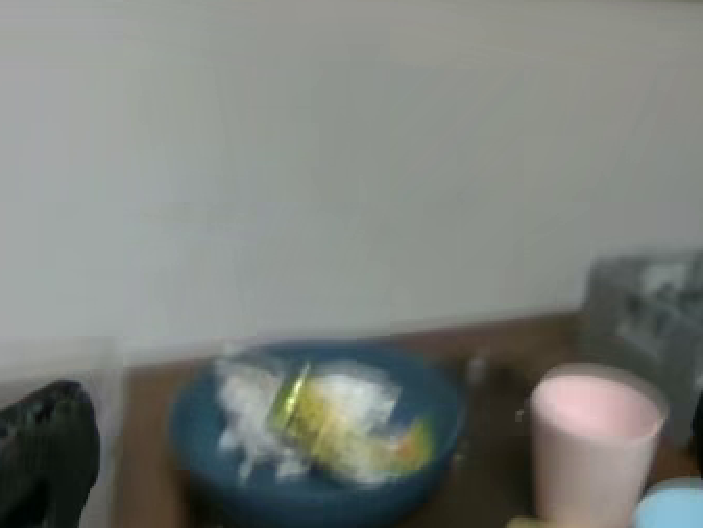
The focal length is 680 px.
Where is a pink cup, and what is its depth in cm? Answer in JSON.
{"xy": [595, 408], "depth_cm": 44.0}
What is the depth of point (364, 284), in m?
0.685
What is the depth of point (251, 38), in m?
0.595
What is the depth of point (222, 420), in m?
0.472
